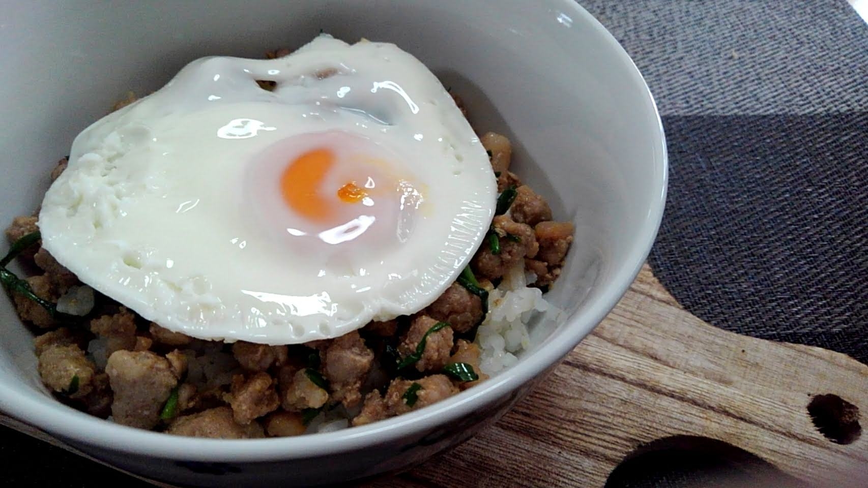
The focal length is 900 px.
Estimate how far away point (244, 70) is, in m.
0.225
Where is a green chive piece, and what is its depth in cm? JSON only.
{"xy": [421, 346], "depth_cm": 18.6}
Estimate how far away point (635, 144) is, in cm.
19.7
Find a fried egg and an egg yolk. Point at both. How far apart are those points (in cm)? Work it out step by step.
Fried egg: at (275, 195), depth: about 20.2 cm
Egg yolk: at (310, 185), depth: about 20.5 cm
Offset across the image: about 0.8 cm
Depth offset = 20.5 - 20.2 = 0.3 cm
Distance = sqrt(offset across the image^2 + depth offset^2) = sqrt(0.8^2 + 0.3^2) = 0.9 cm
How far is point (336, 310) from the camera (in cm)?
18.6
